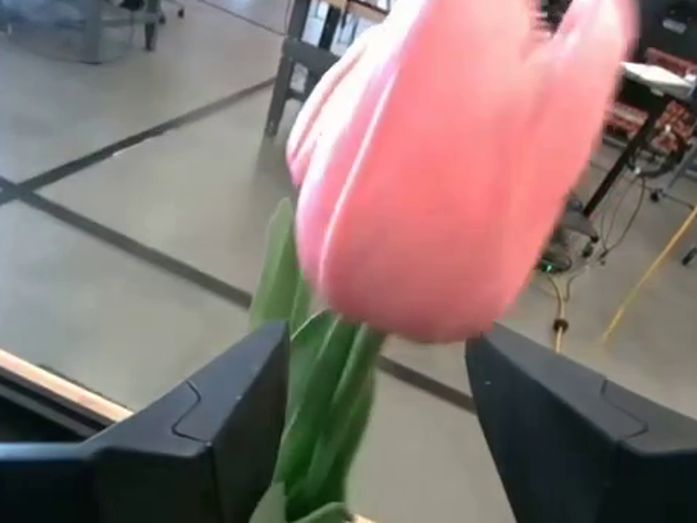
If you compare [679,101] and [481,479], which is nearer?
[481,479]

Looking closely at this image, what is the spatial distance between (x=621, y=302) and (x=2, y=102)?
3.137 metres

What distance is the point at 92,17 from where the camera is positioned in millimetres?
2785

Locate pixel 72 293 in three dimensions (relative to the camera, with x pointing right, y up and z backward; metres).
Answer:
(-0.853, -0.099, -1.520)

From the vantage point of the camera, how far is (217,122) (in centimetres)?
273.3

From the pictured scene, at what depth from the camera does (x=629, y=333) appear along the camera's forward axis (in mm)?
2316

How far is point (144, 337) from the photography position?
1.475m

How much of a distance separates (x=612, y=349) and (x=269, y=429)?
7.942 feet

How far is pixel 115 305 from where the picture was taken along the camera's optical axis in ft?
5.034

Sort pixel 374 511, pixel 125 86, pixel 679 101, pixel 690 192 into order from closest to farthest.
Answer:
pixel 374 511, pixel 679 101, pixel 125 86, pixel 690 192

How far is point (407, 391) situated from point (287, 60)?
6.044 ft

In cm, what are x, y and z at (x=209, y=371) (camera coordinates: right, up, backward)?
(-2.1, -1.7, -7.6)

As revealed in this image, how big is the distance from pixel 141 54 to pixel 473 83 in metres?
3.608

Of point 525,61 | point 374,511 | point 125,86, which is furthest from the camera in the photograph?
point 125,86

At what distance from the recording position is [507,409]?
0.286 ft

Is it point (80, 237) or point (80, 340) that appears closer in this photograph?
point (80, 340)

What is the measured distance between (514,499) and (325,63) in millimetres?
2629

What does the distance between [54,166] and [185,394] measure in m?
2.277

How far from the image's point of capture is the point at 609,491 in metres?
0.062

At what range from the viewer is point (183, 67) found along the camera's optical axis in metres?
3.191

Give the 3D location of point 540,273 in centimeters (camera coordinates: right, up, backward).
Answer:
(96.9, -6.0, -250.9)

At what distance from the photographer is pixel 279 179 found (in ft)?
8.042

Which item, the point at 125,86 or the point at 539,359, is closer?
the point at 539,359
